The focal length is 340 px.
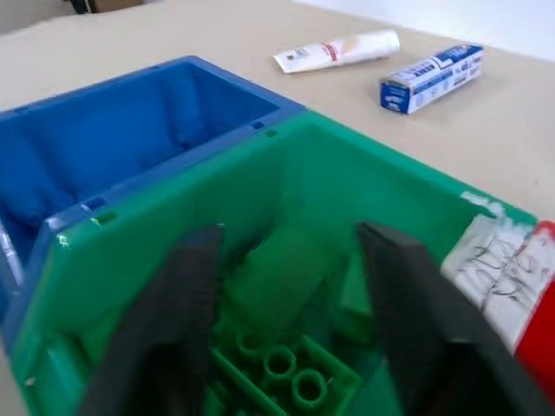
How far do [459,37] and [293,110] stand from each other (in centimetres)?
42.7

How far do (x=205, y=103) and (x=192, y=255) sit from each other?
194mm

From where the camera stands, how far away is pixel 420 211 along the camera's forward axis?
0.16m

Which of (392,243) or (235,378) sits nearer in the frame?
(392,243)

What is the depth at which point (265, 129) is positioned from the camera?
0.607ft

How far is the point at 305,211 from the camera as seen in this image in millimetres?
207

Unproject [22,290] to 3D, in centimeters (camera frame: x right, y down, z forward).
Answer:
(-10.3, 3.5, 13.9)

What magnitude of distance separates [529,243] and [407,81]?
252mm

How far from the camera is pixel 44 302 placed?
0.424 feet

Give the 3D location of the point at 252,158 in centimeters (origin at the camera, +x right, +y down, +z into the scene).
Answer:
(-1.0, -2.4, 17.2)

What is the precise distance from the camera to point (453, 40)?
48.6cm

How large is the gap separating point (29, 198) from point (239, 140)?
0.482 feet

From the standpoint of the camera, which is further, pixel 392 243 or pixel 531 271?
pixel 531 271

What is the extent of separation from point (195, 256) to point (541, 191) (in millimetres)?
281

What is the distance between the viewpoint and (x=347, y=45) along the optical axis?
43.5 cm

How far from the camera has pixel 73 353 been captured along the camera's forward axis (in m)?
0.13

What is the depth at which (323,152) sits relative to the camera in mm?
188

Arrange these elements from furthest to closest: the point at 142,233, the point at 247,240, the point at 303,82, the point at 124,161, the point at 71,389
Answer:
the point at 303,82 > the point at 124,161 > the point at 247,240 > the point at 142,233 > the point at 71,389

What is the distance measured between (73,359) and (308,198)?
0.14 metres

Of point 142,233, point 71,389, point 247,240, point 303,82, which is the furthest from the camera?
point 303,82

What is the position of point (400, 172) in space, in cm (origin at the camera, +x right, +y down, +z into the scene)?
(6.0, -1.6, 16.3)

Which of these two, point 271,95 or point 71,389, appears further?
point 271,95

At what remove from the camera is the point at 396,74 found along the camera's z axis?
35.0 centimetres
